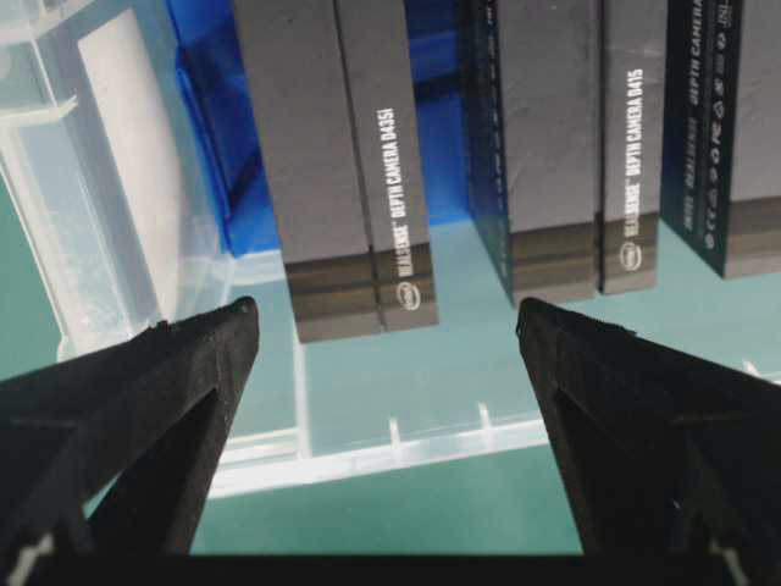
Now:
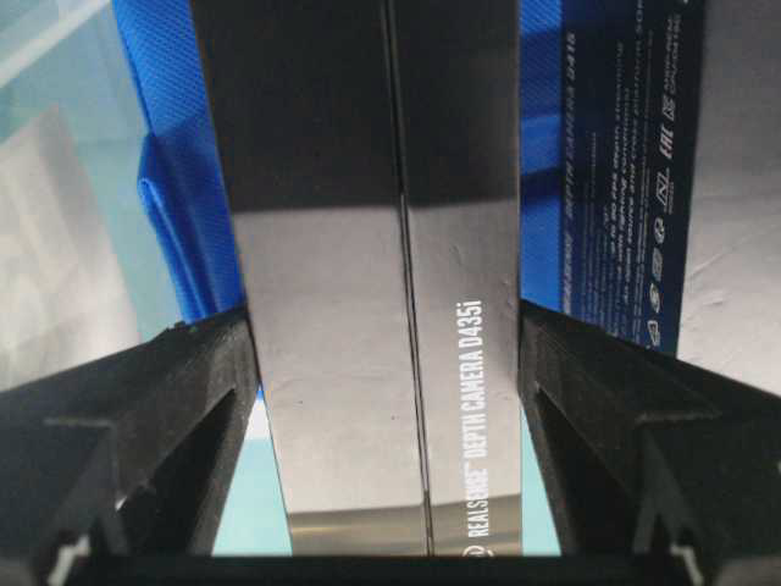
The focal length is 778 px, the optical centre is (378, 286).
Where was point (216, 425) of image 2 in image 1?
on the gripper
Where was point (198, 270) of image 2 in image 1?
[210, 142]
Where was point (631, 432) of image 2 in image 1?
on the gripper
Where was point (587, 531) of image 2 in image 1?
on the gripper
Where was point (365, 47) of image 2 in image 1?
out of view
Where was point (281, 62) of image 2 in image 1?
out of view
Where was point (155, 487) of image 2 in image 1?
on the gripper
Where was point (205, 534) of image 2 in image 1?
on the gripper
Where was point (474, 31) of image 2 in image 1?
out of view
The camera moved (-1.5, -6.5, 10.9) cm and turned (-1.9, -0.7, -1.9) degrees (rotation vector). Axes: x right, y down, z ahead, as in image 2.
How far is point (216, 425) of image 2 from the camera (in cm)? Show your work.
Same point in image 1: it moves with the camera, so can't triangulate
Estimated depth: about 14.0 cm
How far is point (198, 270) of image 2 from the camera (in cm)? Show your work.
Same point in image 1: (210, 142)
Lens distortion: small
With the camera's turn undone = (210, 142) rotated by (1.9, 0.7, 1.9) degrees = (224, 110)
Parallax in y = 110 - 270 = -160 px
Pixels from centre = 110 - 286 = -176 px
Depth = (focal length * move down - pixels from centre * move ahead) / parallax = (778 * (-6.5) - (-176) * 10.9) / (-160) = (-5057 - (-1918.4)) / (-160) = -3138.6 / (-160) = 19.6 cm
